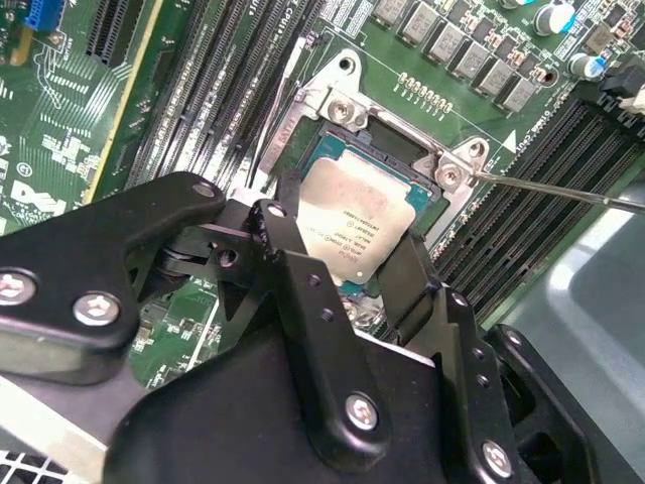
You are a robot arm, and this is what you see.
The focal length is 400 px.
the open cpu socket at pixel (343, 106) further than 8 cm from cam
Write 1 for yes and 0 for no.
1
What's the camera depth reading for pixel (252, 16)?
About 12.4 cm.
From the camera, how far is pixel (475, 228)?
About 16.2 cm.
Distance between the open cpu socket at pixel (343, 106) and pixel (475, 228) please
About 7.4 cm.
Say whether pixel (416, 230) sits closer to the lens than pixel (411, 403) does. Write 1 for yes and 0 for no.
0
